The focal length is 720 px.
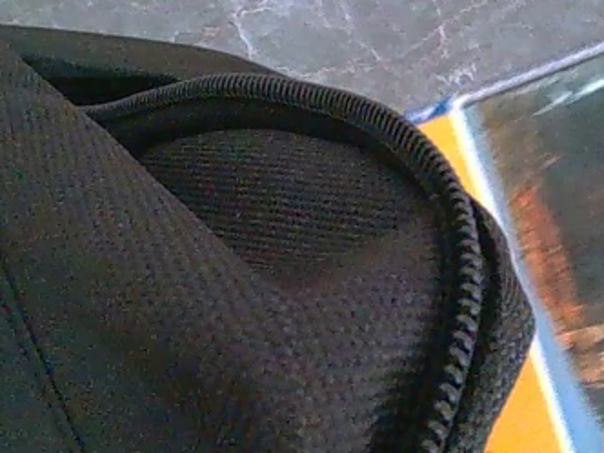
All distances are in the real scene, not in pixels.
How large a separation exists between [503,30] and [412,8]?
0.240 ft

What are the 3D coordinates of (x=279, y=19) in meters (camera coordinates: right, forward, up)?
(-0.013, 0.415, 0.117)

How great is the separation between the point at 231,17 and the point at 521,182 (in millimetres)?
262

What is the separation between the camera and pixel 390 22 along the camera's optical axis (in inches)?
17.62

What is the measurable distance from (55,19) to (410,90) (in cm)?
20.9

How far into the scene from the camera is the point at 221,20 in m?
0.399

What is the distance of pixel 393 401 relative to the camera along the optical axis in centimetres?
7.2

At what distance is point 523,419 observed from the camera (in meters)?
0.191

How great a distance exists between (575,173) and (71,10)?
27.8cm

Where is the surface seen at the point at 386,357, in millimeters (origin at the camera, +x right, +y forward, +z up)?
(9, 73, -14)

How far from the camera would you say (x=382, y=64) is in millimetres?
443

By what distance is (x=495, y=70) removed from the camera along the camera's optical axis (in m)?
0.481

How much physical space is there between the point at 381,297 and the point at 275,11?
361 mm

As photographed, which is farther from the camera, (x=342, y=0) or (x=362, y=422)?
(x=342, y=0)

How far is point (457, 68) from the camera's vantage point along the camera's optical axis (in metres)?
0.467

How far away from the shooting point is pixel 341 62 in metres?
0.429

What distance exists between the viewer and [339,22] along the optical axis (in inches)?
17.00

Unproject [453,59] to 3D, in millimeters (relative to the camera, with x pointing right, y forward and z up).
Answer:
(98, 466, 107)
